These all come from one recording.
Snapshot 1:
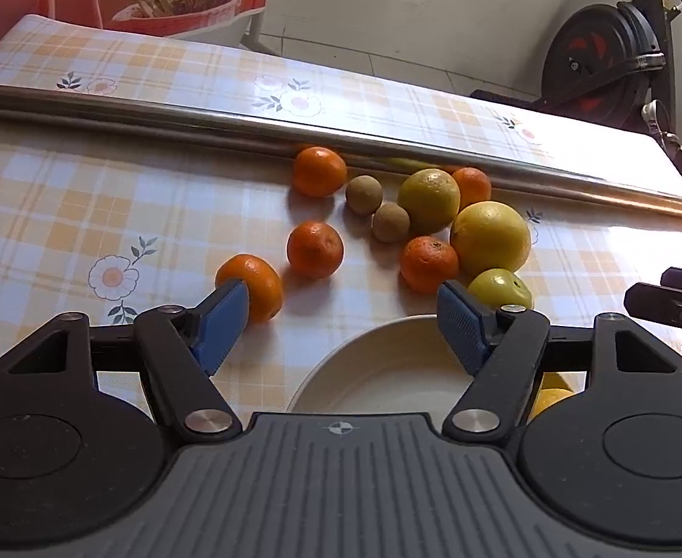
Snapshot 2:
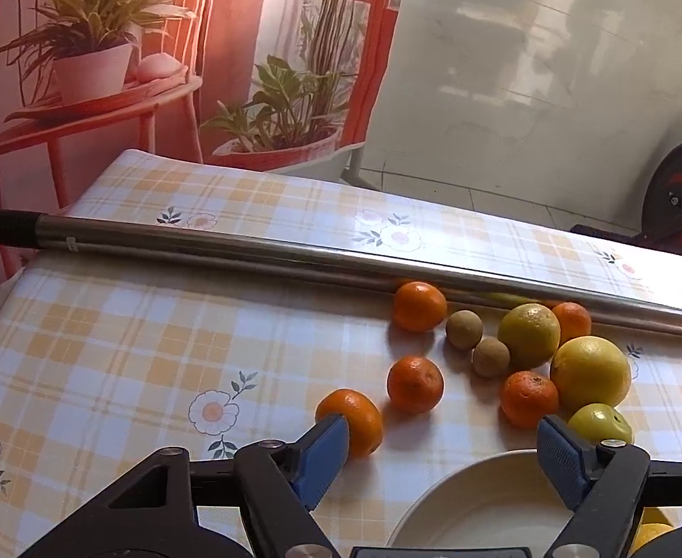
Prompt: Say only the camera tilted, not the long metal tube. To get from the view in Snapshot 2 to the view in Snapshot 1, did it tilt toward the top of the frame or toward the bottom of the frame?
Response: toward the bottom of the frame

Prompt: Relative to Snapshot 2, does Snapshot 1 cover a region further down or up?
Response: down

